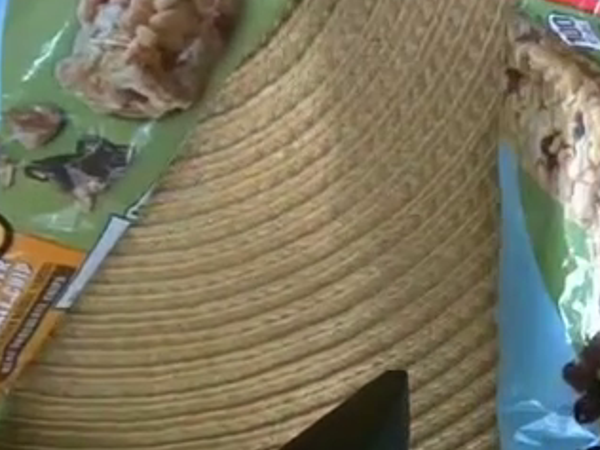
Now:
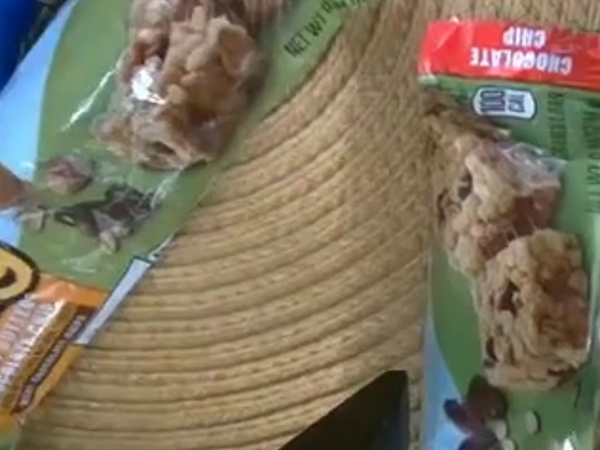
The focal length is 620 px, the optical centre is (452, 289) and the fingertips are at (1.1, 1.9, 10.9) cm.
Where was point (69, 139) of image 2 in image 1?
[33, 87]
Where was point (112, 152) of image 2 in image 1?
[81, 101]
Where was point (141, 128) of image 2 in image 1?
[110, 73]
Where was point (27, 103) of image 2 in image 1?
out of view
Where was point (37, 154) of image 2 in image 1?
out of view
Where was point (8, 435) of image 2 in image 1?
out of view
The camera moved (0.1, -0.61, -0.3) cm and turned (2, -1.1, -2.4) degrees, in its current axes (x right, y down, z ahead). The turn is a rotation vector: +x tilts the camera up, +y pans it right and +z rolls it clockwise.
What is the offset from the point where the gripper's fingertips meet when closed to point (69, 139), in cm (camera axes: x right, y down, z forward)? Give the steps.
Same point in image 1: (33, 87)
Lens distortion: small
Without the rotation = (33, 87) rotated by (-2, 1.1, 2.4) degrees = (63, 96)
Disparity in y = 96 − 139 = -43 px
Pixels from centre = 96 − 289 = -193 px
Depth = (focal length × move down − pixels from centre × move ahead) ÷ disparity = (620 × (-0.61) − (-193) × (-0.3)) ÷ (-43) = (-378.2 − 57.9) ÷ (-43) = -436.1 ÷ (-43) = 10.1 cm
Right of the camera = (x − centre x) × depth ÷ focal length = (69 − 452) × 10.1 ÷ 620 = -6.2 cm
Down from the camera = (y − centre y) × depth ÷ focal length = (139 − 289) × 10.1 ÷ 620 = -2.4 cm
Offset = (right, down, depth) − fingertips = (-6.2, -2.4, 10.1) − (1.1, 1.9, 10.9) = (-7.3, -4.3, -0.8) cm
If I closed now, would that point be between the fingertips? no
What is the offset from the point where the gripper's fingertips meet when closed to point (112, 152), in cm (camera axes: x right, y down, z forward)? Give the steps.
Same point in image 1: (81, 101)
Lens distortion: small
Without the rotation = (81, 101) rotated by (-2, 1.1, 2.4) degrees = (108, 112)
Disparity in y = 112 − 152 = -40 px
Pixels from centre = 112 − 289 = -177 px
Depth = (focal length × move down − pixels from centre × move ahead) ÷ disparity = (620 × (-0.61) − (-177) × (-0.3)) ÷ (-40) = (-378.2 − 53.1) ÷ (-40) = -431.3 ÷ (-40) = 10.8 cm
Right of the camera = (x − centre x) × depth ÷ focal length = (112 − 452) × 10.8 ÷ 620 = -5.9 cm
Down from the camera = (y − centre y) × depth ÷ focal length = (152 − 289) × 10.8 ÷ 620 = -2.4 cm
Offset = (right, down, depth) − fingertips = (-5.9, -2.4, 10.8) − (1.1, 1.9, 10.9) = (-7.0, -4.3, -0.1) cm
If I closed now, would that point be between the fingertips? no
